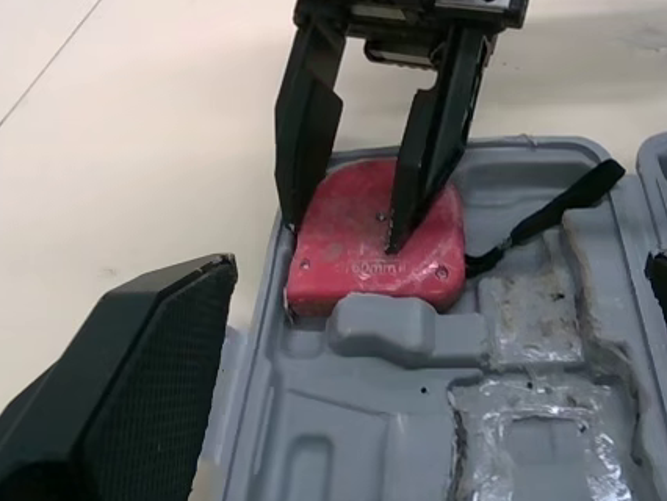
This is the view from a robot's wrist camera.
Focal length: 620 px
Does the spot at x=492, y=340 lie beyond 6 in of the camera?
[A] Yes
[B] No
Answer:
A
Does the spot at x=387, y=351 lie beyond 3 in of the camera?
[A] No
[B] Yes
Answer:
B
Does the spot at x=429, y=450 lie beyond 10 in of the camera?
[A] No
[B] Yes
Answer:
A
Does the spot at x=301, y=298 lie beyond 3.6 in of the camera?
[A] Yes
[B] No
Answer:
A
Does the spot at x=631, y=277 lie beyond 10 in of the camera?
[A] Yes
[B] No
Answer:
B
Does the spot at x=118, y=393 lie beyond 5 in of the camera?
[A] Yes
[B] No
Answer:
B
